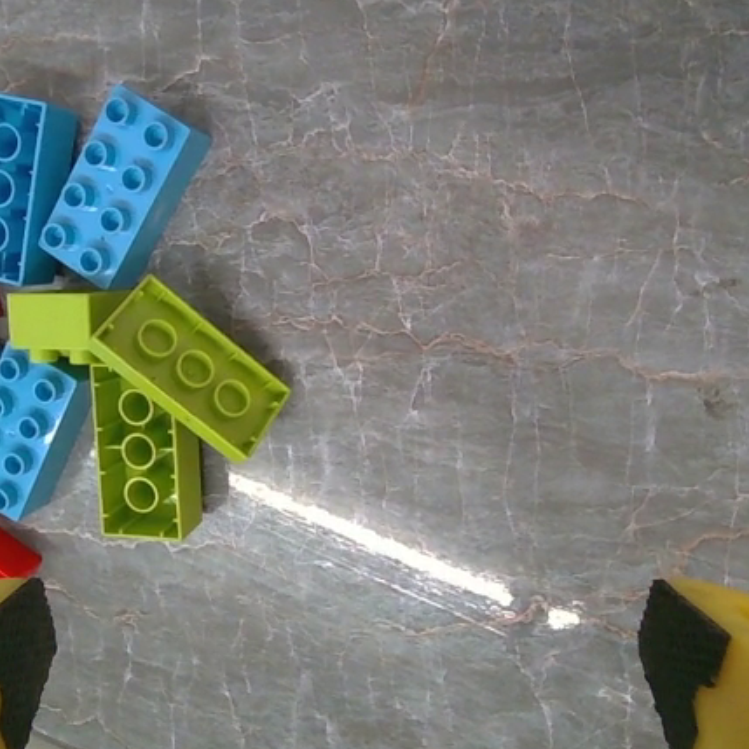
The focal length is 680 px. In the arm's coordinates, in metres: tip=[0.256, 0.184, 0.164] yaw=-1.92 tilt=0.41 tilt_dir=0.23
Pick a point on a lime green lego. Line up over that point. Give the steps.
Lime green lego: pixel (154, 341)
Going straight down, the gripper lands at: (443, 407)
Offset right in the picture ≈ -0.094 m
Offset up in the picture ≈ 0.024 m
Picture right, in the arm's axes = (cos(yaw), sin(yaw)) = (cos(-1.92), sin(-1.92)) = (-0.342, -0.940)
Picture up, in the arm's axes = (-sin(yaw), cos(yaw)) = (0.940, -0.342)
Move = offset right × picture right + offset up × picture up = -0.094 × (-0.342, -0.940) + 0.024 × (0.940, -0.342) = (0.055, 0.080) m
Goal = tip + move = (0.256, 0.184) + (0.055, 0.080) = (0.311, 0.264) m
Distance to move = √(0.055² + 0.080²) = 0.097 m
Already lined up (within 0.02 m)? 0.097 ≥ 0.02, so no
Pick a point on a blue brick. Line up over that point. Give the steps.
Blue brick: pixel (34, 411)
Going straight down, the gripper lands at: (443, 407)
Offset right in the picture ≈ -0.148 m
Offset up in the picture ≈ -0.004 m
Picture right, in the arm's axes = (cos(yaw), sin(yaw)) = (cos(-1.92), sin(-1.92)) = (-0.342, -0.940)
Picture up, in the arm's axes = (-sin(yaw), cos(yaw)) = (0.940, -0.342)
Move = offset right × picture right + offset up × picture up = -0.148 × (-0.342, -0.940) + (-0.004) × (0.940, -0.342) = (0.047, 0.140) m
Goal = tip + move = (0.256, 0.184) + (0.047, 0.140) = (0.303, 0.324) m
Distance to move = √(0.047² + 0.140²) = 0.148 m
Already lined up (within 0.02 m)? 0.148 ≥ 0.02, so no
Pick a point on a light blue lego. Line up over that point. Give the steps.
Light blue lego: pixel (138, 159)
Going straight down, the gripper lands at: (443, 407)
Offset right in the picture ≈ -0.101 m
Offset up in the picture ≈ 0.085 m
Picture right, in the arm's axes = (cos(yaw), sin(yaw)) = (cos(-1.92), sin(-1.92)) = (-0.342, -0.940)
Picture up, in the arm's axes = (-sin(yaw), cos(yaw)) = (0.940, -0.342)
Move = offset right × picture right + offset up × picture up = -0.101 × (-0.342, -0.940) + 0.085 × (0.940, -0.342) = (0.114, 0.066) m
Goal = tip + move = (0.256, 0.184) + (0.114, 0.066) = (0.370, 0.250) m
Distance to move = √(0.114² + 0.066²) = 0.132 m
Already lined up (within 0.02 m)? 0.132 ≥ 0.02, so no
